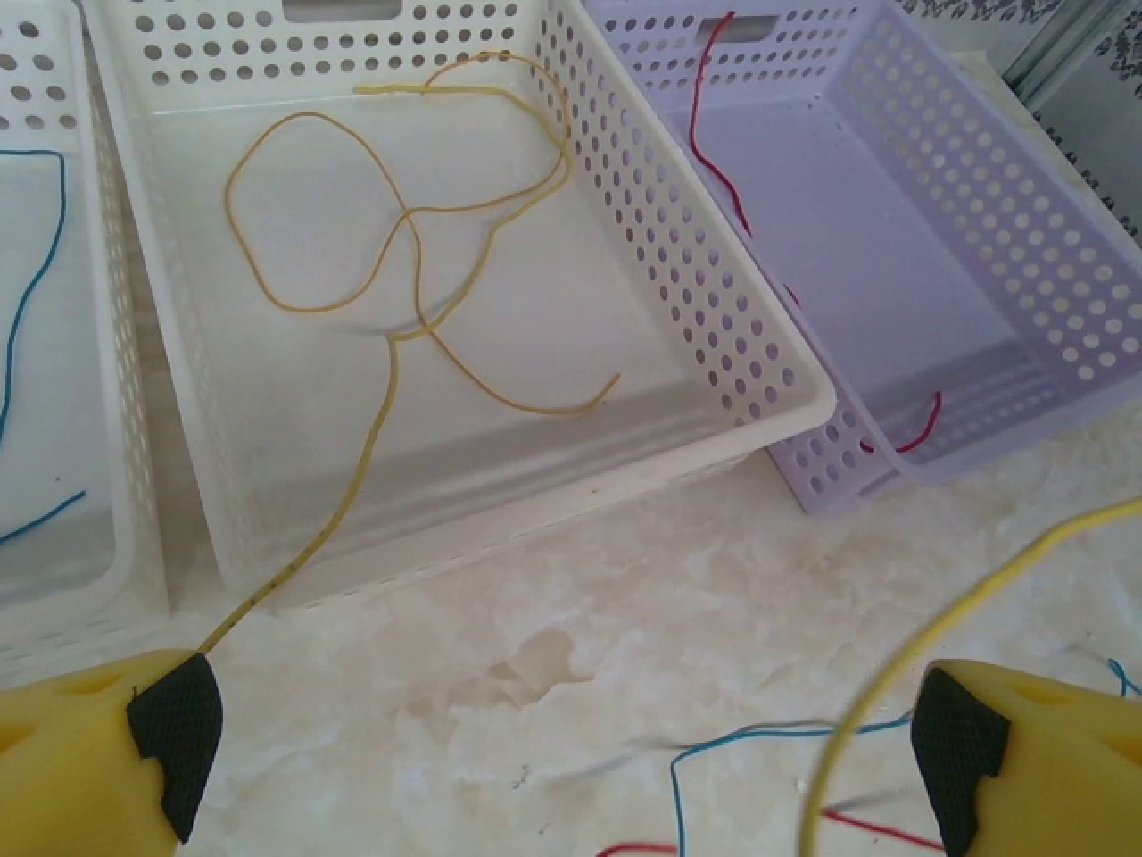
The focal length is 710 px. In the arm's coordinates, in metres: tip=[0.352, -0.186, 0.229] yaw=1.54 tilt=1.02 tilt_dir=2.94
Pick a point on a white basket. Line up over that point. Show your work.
White basket: at (609, 281)
Spot straight below the gripper: (421, 796)
Offset right in the picture ≈ 0.080 m
Offset up in the picture ≈ 0.272 m
Picture right, in the arm's axes = (cos(yaw), sin(yaw)) = (cos(1.54), sin(1.54)) = (0.031, 1.000)
Picture up, in the arm's axes = (-sin(yaw), cos(yaw)) = (-1.000, 0.031)
Move = offset right × picture right + offset up × picture up = 0.080 × (0.031, 1.000) + 0.272 × (-1.000, 0.031) = (-0.270, 0.088) m
Goal = tip + move = (0.352, -0.186) + (-0.270, 0.088) = (0.082, -0.098) m
Distance to move = √((-0.270)² + 0.088²) = 0.284 m
Lined up to begin with (within 0.02 m)? 0.284 ≥ 0.02, so no
